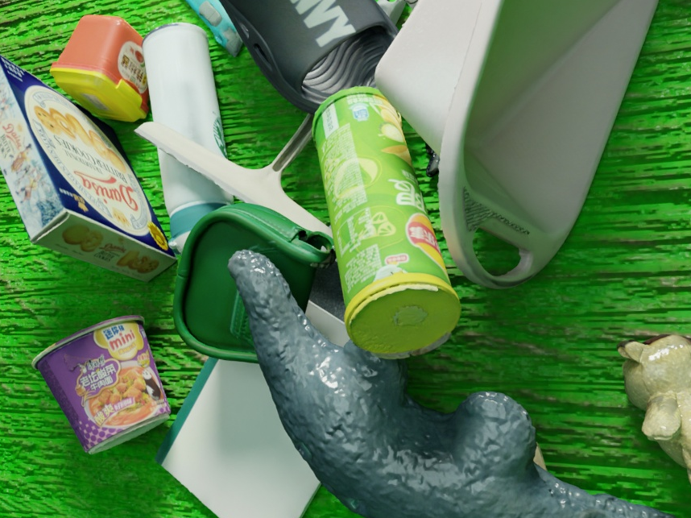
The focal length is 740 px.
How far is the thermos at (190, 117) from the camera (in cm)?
70.1
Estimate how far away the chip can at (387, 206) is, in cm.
52.5
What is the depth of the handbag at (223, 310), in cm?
59.9
